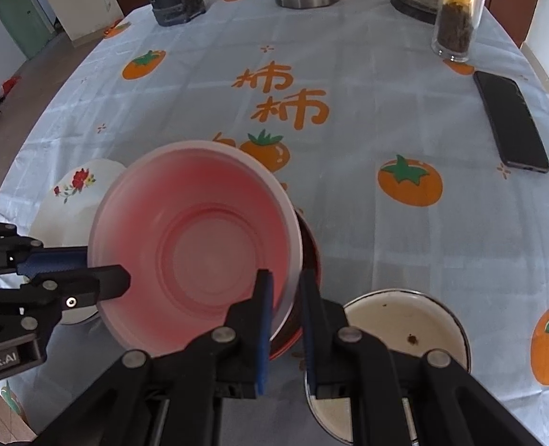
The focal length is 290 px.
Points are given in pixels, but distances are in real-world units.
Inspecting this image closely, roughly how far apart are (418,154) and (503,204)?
0.338 ft

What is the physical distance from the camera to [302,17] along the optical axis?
40.8 centimetres

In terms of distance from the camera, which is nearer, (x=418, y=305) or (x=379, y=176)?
(x=418, y=305)

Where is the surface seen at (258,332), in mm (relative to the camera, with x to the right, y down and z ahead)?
(-5, 33, 84)

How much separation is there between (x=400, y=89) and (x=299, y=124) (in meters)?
0.14

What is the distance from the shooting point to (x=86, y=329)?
0.24 m

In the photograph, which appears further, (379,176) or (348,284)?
(379,176)

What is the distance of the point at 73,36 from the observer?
2712 mm

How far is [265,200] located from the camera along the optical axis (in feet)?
0.49

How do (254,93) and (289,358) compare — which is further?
(254,93)

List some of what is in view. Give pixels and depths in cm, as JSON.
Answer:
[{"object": "phone", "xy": [511, 121], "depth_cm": 24.6}, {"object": "enamel bowl", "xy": [405, 328], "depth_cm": 19.4}]

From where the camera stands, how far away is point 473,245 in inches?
8.30

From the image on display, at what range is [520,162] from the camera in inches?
8.85

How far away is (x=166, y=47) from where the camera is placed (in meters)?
0.44

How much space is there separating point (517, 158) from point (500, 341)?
0.19 metres

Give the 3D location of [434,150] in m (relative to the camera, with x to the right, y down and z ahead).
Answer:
(0.162, -0.072, 0.256)

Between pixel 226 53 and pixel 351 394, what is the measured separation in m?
0.45

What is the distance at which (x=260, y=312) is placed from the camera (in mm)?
93
